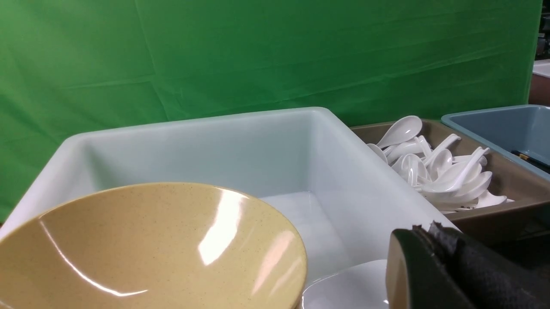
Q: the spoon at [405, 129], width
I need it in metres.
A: Maybe 0.037 meters.
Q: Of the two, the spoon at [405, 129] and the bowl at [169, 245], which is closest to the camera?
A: Should be the bowl.
